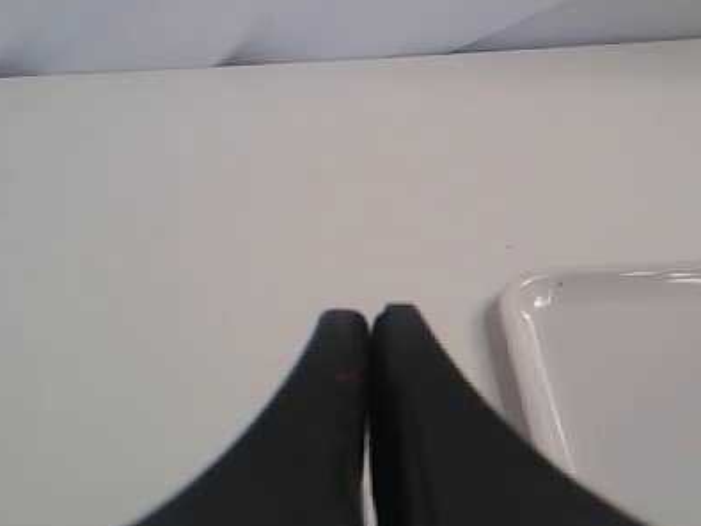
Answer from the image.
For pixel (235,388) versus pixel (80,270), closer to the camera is pixel (235,388).
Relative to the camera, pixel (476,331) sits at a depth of 411mm.
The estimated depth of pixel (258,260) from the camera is 471mm.
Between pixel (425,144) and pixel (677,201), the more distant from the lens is pixel (425,144).
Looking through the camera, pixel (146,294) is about 456mm away.
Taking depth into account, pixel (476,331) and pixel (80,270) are 217mm apart.
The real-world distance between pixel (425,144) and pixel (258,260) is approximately 149mm.
